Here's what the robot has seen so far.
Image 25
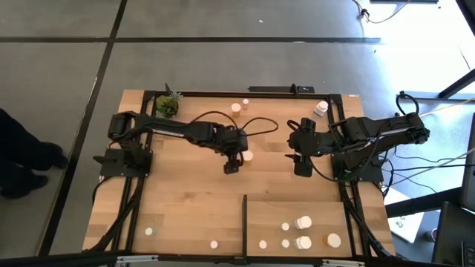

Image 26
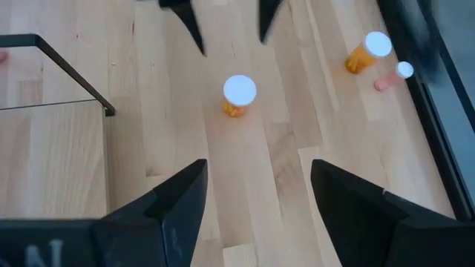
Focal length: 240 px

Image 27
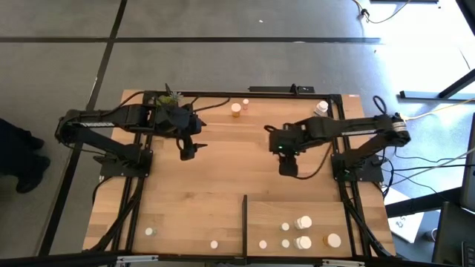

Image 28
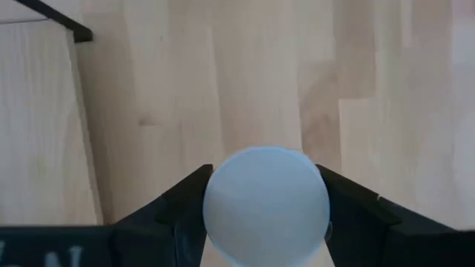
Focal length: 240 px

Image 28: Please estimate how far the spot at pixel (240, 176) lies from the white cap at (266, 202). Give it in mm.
13mm
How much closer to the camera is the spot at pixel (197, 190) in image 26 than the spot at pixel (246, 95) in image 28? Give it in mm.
187mm
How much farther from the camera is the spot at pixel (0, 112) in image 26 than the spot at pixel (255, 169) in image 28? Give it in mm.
216mm
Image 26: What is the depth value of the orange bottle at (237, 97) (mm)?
327mm
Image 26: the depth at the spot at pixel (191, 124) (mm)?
377mm
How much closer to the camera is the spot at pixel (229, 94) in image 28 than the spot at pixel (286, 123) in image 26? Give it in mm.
118mm
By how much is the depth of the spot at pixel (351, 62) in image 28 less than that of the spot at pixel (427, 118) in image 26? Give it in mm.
140mm
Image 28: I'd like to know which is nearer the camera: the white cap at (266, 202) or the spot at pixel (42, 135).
The white cap at (266, 202)
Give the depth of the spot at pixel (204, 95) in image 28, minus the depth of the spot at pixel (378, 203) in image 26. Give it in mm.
212mm
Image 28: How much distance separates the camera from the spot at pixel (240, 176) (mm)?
86mm
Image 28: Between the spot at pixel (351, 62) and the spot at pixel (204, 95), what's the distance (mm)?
175mm
